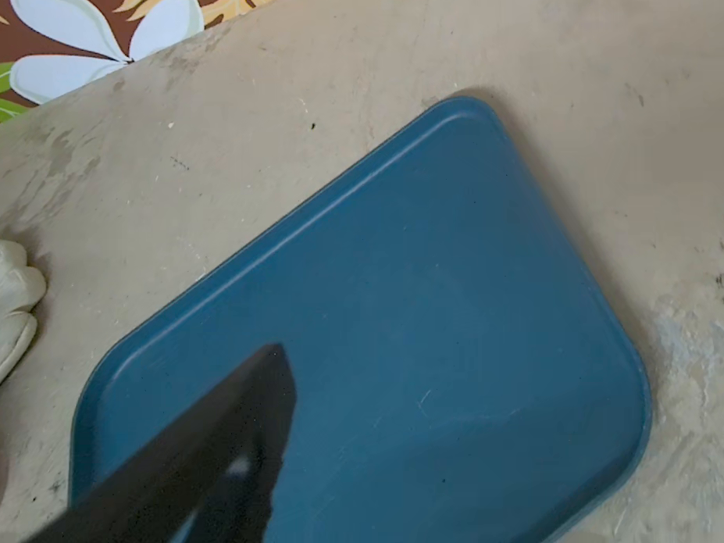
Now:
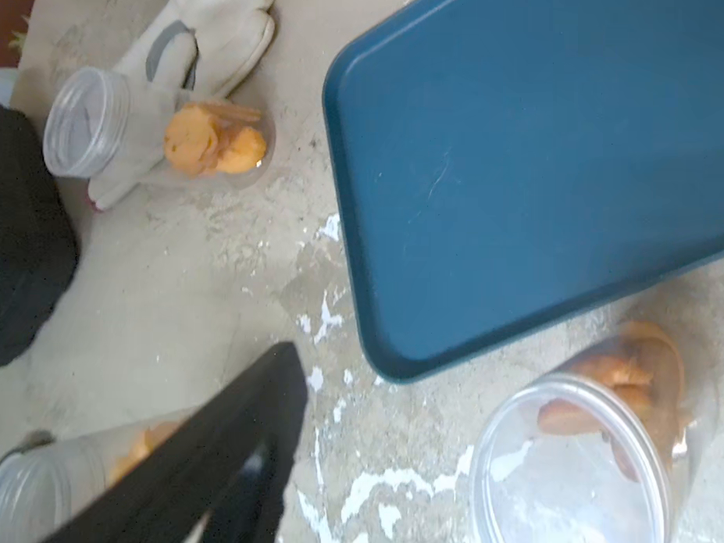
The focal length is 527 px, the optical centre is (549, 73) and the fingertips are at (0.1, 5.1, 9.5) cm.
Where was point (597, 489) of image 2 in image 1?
out of view
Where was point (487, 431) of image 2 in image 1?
out of view
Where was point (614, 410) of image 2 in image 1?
out of view
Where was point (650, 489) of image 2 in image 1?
out of view
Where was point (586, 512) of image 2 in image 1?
out of view
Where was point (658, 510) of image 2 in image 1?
out of view
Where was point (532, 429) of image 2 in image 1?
out of view
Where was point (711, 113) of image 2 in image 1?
[511, 370]
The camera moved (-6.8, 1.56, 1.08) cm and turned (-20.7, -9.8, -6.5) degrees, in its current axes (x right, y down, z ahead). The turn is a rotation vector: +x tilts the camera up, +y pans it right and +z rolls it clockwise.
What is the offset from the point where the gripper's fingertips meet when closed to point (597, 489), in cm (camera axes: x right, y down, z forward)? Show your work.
In image 1: out of view, so can't triangulate
Depth ~ 16.0 cm
Right of the camera ~ 1.5 cm
Down from the camera ~ 11.8 cm
From the fingertips = (right, down, depth) - fingertips = (1.5, 11.8, 16.0) - (0.1, 5.1, 9.5) = (1.4, 6.7, 6.5) cm
If I closed now, would that point be between the fingertips? no
